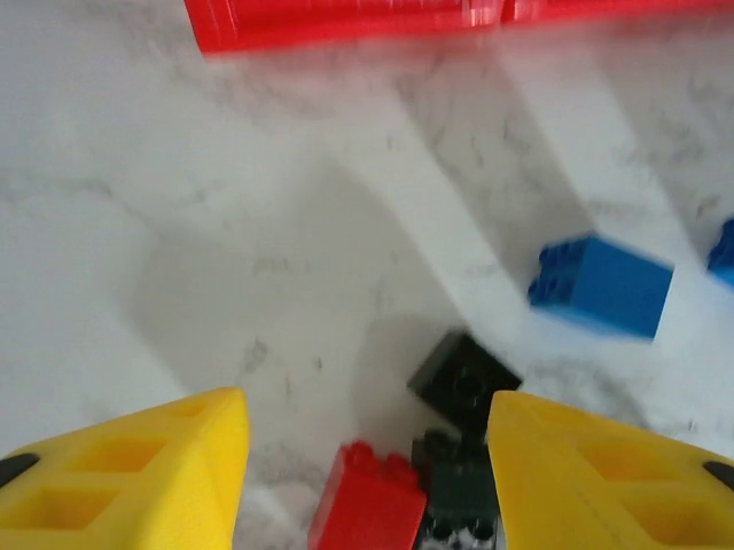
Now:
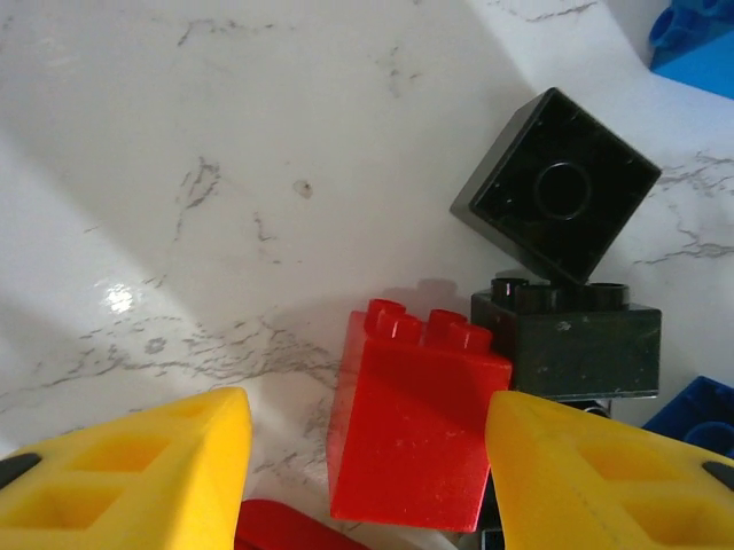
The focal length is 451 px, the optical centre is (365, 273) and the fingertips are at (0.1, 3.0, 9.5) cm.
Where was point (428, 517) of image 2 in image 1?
out of view
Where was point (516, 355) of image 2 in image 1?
[430, 489]
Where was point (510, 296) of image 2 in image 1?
[432, 447]
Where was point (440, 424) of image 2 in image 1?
[384, 528]
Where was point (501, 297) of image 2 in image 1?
[428, 446]
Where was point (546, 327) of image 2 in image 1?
[449, 471]
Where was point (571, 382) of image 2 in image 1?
[460, 506]
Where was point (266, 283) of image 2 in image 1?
[287, 421]
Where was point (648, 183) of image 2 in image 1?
[518, 386]
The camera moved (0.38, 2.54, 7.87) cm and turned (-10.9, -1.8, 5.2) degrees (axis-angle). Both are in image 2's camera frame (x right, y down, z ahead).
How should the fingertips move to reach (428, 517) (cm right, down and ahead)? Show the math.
Same point in image 1: out of view, so can't triangulate
Depth: about 9.5 cm
Right of the camera = (x - centre x) * depth / focal length = (428 - 365) * 9.5 / 451 = 1.3 cm
Down from the camera = (y - centre y) * depth / focal length = (517 - 273) * 9.5 / 451 = 5.1 cm
Offset = (right, down, depth) - fingertips = (1.3, 5.1, 9.5) - (0.1, 3.0, 9.5) = (1.2, 2.1, 0.0) cm
Would closing now pinch that exact spot? no
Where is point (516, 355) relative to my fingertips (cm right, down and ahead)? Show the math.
Same point in image 1: (430, 489)
Lens distortion: small
With the camera's turn undone = (430, 489) rotated by (10.9, 1.8, -5.2) degrees = (454, 385)
Shift in x = 454 - 516 = -62 px
Pixels from centre = 454 - 365 = 89 px
Depth = (focal length * move right - pixels from centre * move ahead) / shift = (451 * 0.38 - 89 * 7.87) / (-62) = (171.38 - 700.43) / (-62) = -529.05 / (-62) = 8.5 cm
Right of the camera = (x - centre x) * depth / focal length = (516 - 365) * 8.5 / 451 = 2.8 cm
Down from the camera = (y - centre y) * depth / focal length = (355 - 273) * 8.5 / 451 = 1.5 cm
Offset = (right, down, depth) - fingertips = (2.8, 1.5, 8.5) - (0.1, 3.0, 9.5) = (2.7, -1.5, -1.0) cm
Would closing now pinch that exact spot? maybe
